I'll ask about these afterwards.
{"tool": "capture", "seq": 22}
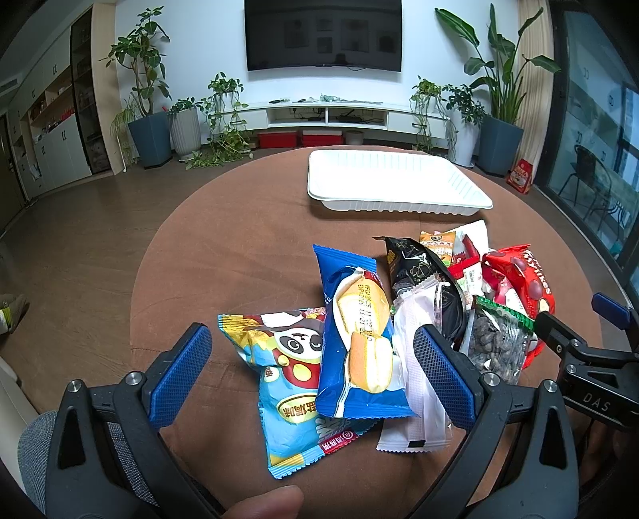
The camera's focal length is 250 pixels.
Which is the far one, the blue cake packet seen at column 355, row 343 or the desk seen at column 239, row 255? desk
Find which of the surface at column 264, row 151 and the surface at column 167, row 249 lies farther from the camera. surface at column 264, row 151
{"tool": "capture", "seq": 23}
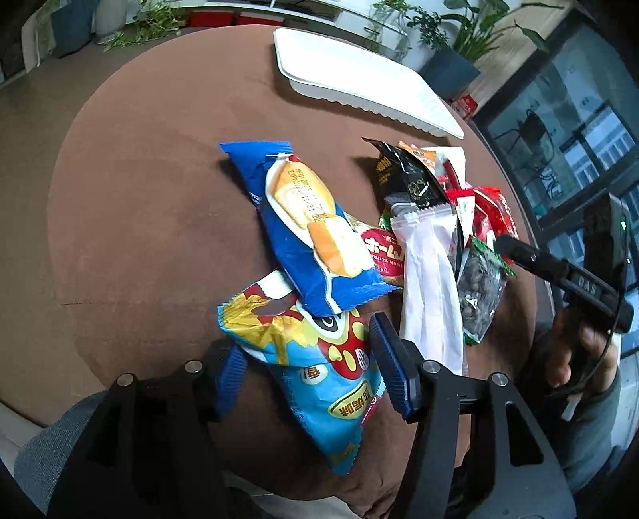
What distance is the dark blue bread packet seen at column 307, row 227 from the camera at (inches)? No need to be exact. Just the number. 5
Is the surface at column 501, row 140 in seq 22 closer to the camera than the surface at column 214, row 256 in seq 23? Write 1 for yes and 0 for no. 0
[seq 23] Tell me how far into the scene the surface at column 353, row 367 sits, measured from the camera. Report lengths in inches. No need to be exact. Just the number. 4
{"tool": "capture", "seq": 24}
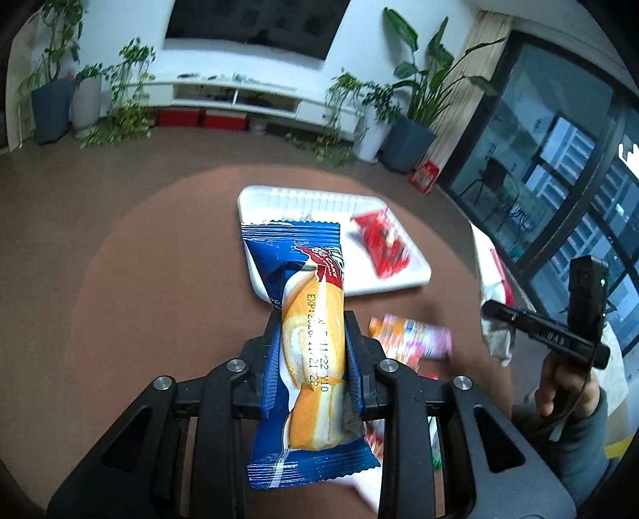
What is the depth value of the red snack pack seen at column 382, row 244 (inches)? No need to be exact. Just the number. 17
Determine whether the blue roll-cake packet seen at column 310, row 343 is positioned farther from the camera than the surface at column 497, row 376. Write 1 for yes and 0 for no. 0
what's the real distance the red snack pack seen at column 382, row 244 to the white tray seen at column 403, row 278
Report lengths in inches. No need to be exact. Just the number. 3
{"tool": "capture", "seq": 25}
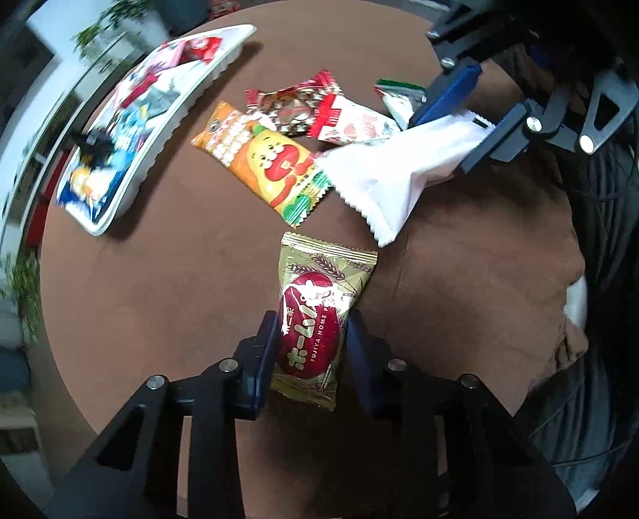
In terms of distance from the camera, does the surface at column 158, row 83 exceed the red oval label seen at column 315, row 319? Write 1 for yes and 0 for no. 1
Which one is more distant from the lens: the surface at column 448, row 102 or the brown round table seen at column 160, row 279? brown round table seen at column 160, row 279
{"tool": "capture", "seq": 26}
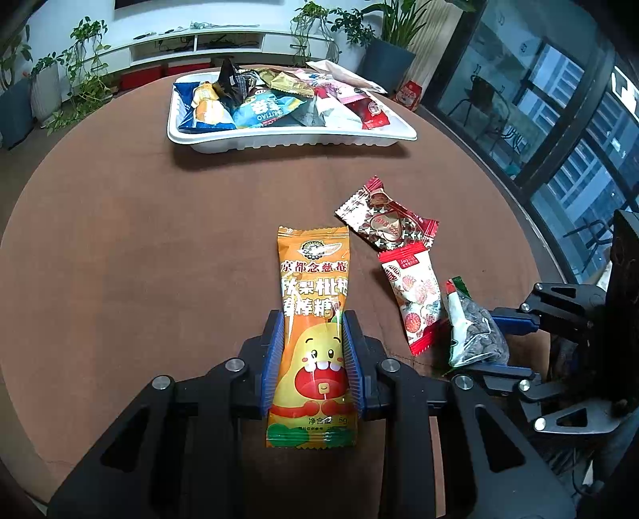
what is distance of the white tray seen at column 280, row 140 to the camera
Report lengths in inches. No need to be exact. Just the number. 8
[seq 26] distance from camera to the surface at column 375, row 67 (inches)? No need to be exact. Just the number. 67
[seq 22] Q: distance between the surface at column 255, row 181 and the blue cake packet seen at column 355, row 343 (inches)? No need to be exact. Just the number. 15
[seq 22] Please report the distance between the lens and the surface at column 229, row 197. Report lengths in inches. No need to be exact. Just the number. 16
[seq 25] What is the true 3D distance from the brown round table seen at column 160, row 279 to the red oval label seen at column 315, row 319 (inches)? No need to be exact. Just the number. 5
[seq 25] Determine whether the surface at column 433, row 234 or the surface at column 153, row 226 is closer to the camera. surface at column 433, row 234
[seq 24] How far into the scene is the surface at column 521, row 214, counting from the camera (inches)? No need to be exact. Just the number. 78
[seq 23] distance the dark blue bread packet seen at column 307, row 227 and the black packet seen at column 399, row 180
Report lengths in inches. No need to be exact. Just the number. 4
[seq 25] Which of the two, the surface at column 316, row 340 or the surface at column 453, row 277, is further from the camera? surface at column 453, row 277
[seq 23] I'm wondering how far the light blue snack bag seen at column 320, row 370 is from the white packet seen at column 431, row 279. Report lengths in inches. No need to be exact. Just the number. 4
